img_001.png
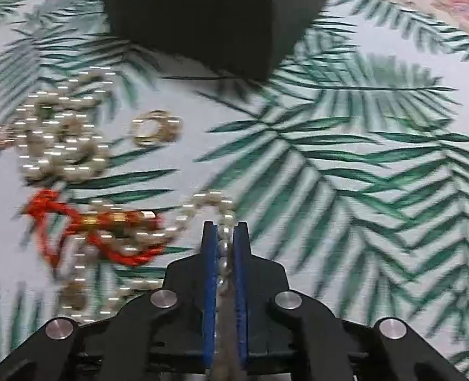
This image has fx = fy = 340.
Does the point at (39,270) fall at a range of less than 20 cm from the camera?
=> Yes
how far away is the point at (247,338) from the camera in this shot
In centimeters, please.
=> Roughly 7.5 cm
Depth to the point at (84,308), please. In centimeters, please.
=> Roughly 11.8 cm
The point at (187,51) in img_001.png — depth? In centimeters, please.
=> Roughly 18.9 cm
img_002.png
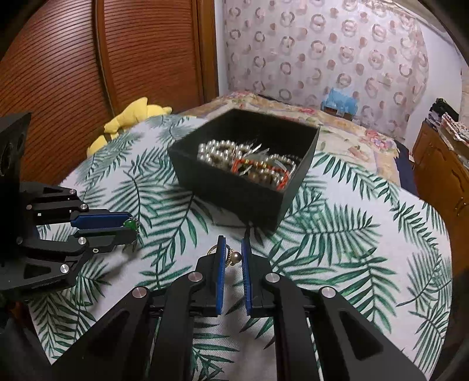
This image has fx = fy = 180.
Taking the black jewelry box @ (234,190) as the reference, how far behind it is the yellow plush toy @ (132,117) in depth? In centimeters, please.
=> Roughly 41.6 cm
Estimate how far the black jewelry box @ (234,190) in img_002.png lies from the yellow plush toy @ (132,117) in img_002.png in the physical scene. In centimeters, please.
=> Roughly 64.9 cm
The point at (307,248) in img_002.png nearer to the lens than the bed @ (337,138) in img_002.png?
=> Yes
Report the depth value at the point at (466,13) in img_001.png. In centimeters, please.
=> Roughly 84.7 cm
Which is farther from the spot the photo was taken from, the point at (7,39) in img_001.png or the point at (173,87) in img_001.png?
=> The point at (7,39) in img_001.png
